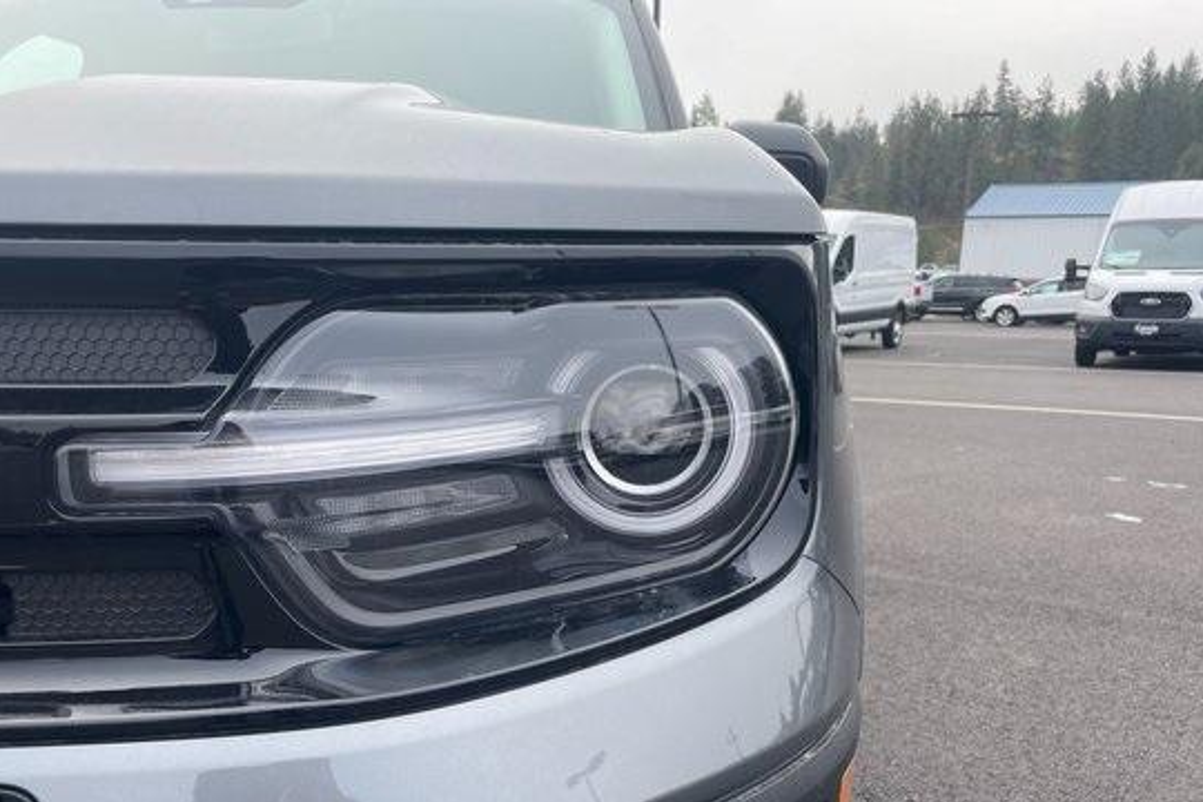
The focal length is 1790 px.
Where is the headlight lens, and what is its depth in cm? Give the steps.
Position in the image: (477, 460)
Edge pixels: (70, 500), (791, 419)
Size in the image = √((791 - 70)² + (500 - 419)²) = 726 px
Real size ≈ 52.6 cm
Depth = focal length × real size / size in the image = 1790 × 52.6 / 726 = 129.7 cm
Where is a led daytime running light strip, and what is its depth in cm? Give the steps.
Position in the image: (319, 453)
Edge pixels: (92, 475), (551, 435)
Size in the image = √((551 - 92)² + (475 - 435)²) = 461 px
Real size ≈ 32.0 cm
Depth = focal length × real size / size in the image = 1790 × 32.0 / 461 = 124.3 cm
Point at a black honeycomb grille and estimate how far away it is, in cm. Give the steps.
Position in the image: (108, 607)
Edge pixels: (14, 607), (214, 607)
Size in the image = 214 - 14 = 200 px
Real size ≈ 14.0 cm
Depth = focal length × real size / size in the image = 1790 × 14.0 / 200 = 125.3 cm
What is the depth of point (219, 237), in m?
1.21
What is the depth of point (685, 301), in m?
1.35
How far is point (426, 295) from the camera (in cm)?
127.4
